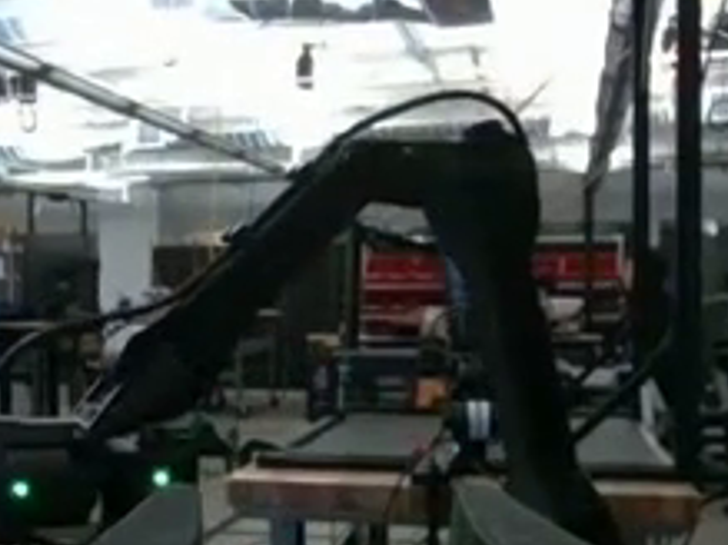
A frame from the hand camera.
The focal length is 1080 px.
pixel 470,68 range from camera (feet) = 19.5
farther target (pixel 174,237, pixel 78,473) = pixel 174,237
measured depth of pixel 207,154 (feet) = 19.6
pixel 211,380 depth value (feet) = 2.1
